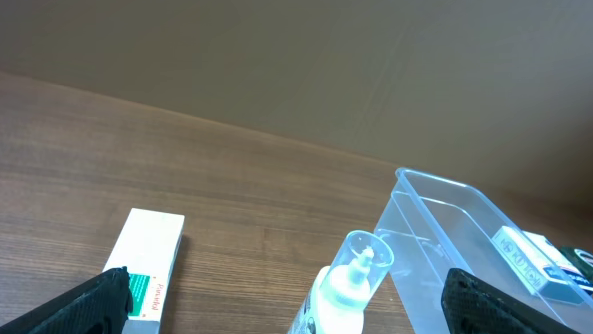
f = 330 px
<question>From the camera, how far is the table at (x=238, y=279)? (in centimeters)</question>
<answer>31.0 centimeters</answer>
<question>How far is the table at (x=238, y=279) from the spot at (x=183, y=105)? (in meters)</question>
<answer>0.373 meters</answer>
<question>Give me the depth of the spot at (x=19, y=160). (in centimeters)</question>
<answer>34.8 centimeters</answer>
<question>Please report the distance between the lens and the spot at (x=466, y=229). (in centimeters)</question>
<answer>43.0 centimeters</answer>
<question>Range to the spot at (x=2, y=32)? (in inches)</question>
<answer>18.8 inches</answer>
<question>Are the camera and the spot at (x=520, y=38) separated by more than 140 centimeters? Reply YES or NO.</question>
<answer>NO</answer>
